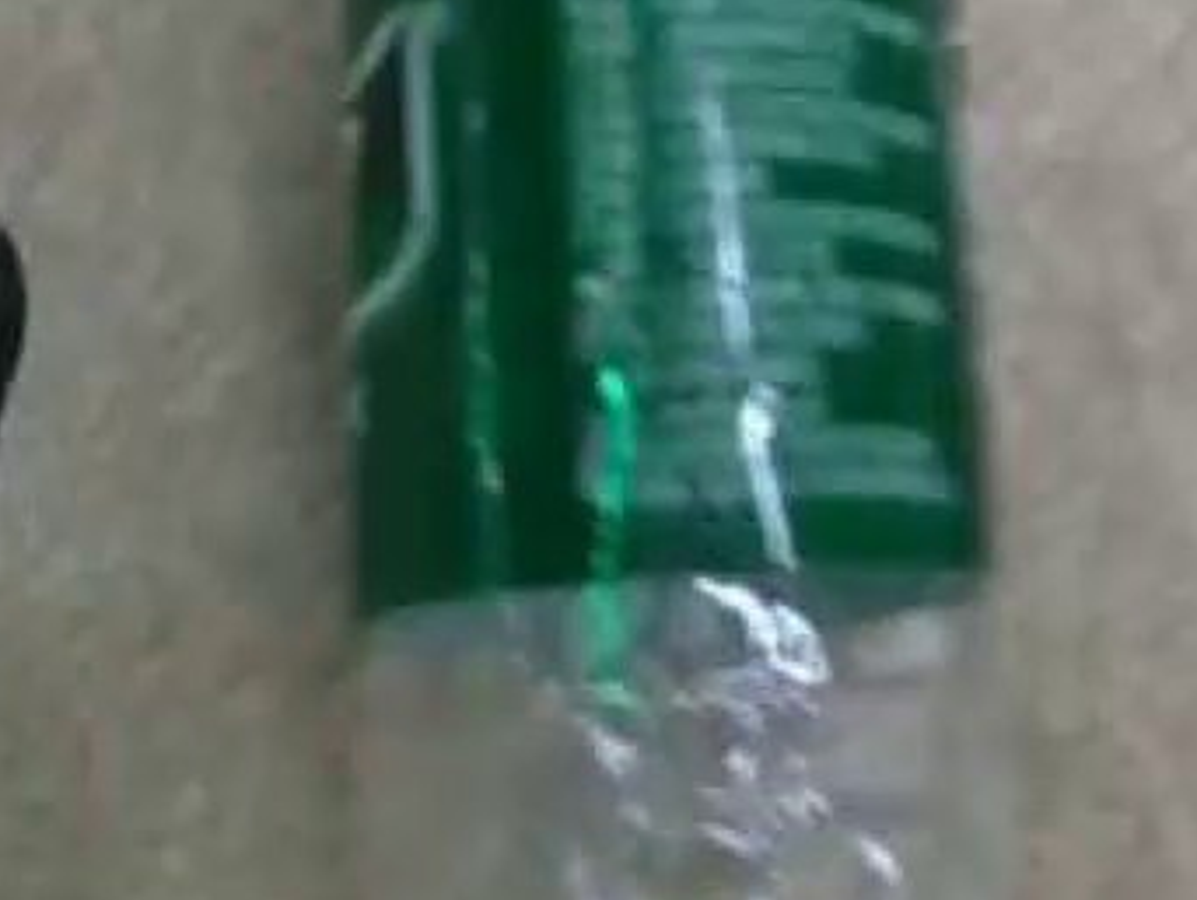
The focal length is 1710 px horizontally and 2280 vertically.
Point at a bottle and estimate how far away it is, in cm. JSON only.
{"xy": [666, 495], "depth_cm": 13.1}
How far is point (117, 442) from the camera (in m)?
0.165
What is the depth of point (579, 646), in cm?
13.2
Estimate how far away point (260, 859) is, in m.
0.166
